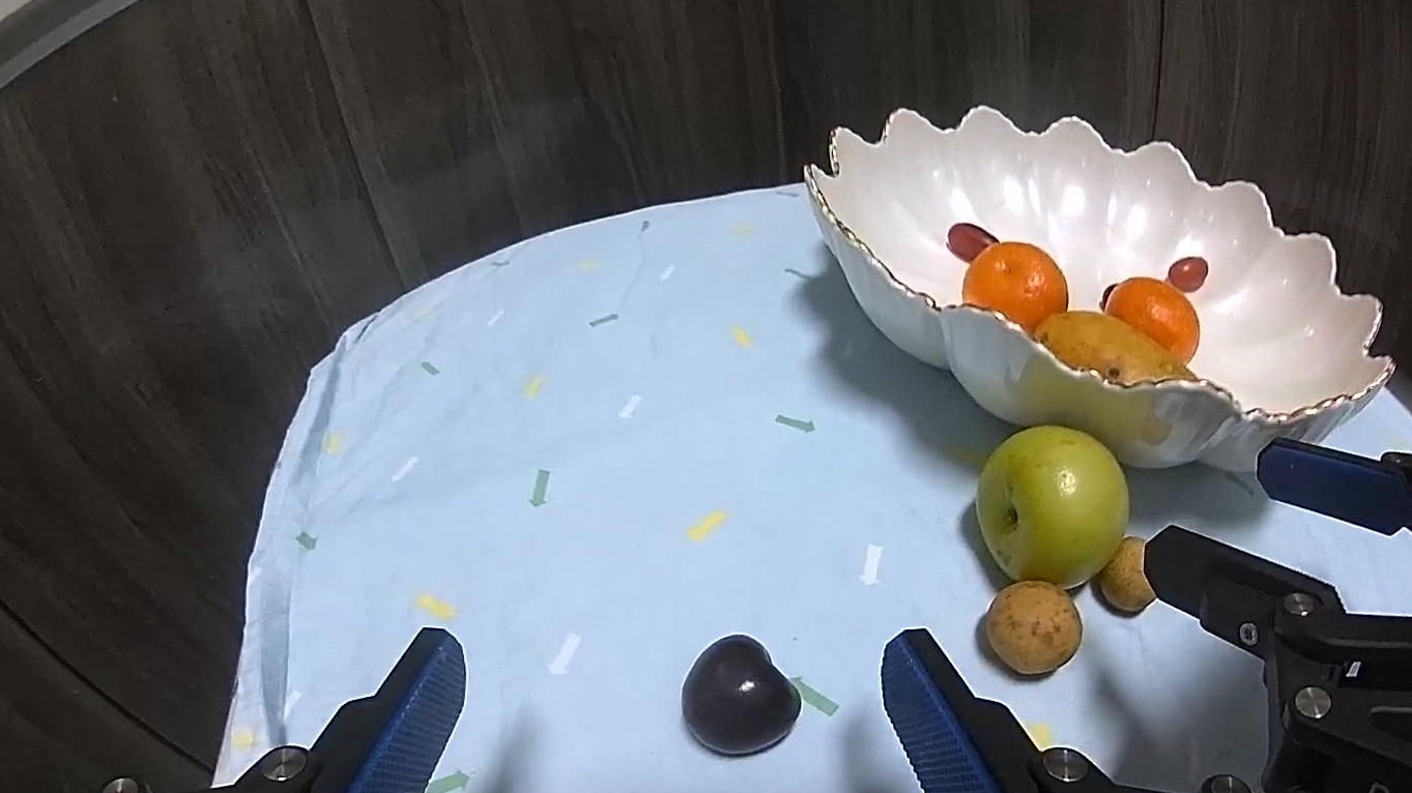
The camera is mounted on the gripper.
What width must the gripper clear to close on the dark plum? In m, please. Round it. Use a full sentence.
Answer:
Measured across, the dark plum comes to 0.03 m.
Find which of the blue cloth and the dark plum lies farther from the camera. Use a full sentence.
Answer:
Out of the blue cloth and the dark plum, the one further from the camera is the blue cloth.
